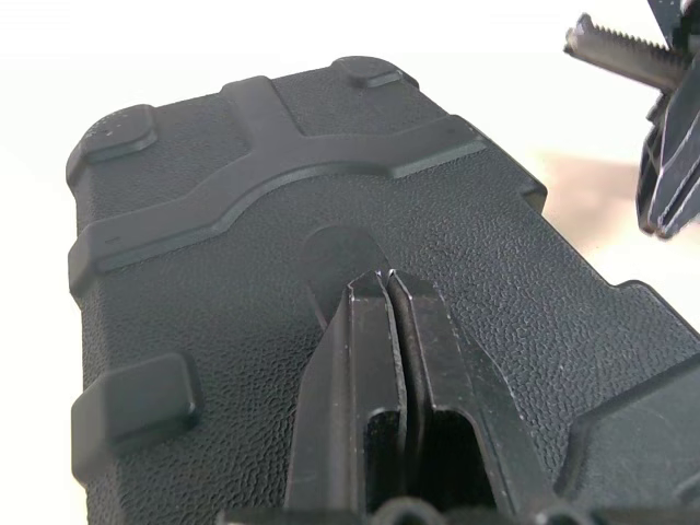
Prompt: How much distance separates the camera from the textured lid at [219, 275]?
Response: 113 mm

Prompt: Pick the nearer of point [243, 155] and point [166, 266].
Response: point [166, 266]

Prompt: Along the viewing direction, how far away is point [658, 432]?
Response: 85 mm

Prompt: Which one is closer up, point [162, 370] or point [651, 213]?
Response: point [162, 370]

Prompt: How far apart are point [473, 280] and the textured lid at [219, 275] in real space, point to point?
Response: 65 mm

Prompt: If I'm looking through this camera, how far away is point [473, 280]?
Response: 110 mm

